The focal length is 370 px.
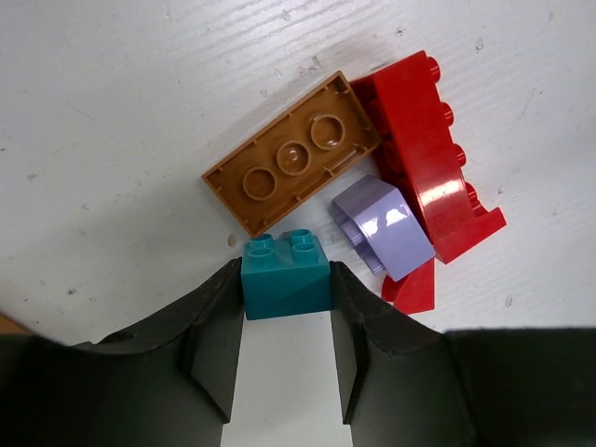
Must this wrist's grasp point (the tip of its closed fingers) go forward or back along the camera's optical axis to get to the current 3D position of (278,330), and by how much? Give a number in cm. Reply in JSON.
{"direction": "forward", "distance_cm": 2.2}

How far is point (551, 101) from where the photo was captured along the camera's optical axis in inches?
6.26

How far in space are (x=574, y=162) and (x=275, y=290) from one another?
0.503 ft

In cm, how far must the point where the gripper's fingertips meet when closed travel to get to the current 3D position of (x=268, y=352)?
5.0

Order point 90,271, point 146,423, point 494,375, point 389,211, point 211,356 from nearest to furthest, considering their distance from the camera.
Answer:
point 494,375
point 146,423
point 211,356
point 389,211
point 90,271

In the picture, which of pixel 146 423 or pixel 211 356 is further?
pixel 211 356

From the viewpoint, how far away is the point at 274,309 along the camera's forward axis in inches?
5.09

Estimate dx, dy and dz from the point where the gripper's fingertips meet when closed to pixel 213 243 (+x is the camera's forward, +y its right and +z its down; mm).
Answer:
(5, -31, -10)

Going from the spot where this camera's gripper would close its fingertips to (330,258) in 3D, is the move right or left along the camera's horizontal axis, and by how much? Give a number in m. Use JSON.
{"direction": "right", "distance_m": 0.019}

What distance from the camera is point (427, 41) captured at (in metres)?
0.144

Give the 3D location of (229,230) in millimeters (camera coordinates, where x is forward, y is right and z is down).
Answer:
(154, -30, 1)

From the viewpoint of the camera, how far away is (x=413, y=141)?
12.3 cm

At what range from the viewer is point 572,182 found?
17.2 centimetres

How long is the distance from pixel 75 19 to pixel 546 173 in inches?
7.99

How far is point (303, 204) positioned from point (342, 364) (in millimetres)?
71

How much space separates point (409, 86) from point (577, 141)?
0.105m

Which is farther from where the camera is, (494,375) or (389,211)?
(389,211)

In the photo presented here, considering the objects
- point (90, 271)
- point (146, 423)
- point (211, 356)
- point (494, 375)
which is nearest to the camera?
point (494, 375)

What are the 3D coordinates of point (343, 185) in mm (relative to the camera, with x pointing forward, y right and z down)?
(155, 18, -18)

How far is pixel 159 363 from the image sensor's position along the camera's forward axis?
0.197 ft

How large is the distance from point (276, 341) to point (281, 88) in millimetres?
112

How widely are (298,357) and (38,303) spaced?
116 millimetres

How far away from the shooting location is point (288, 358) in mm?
177

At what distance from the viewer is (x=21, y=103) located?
12.9 centimetres

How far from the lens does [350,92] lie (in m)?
0.132

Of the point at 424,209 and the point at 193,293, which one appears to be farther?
the point at 424,209

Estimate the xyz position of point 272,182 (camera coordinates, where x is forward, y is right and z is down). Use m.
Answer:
(0.142, -0.011, -0.018)
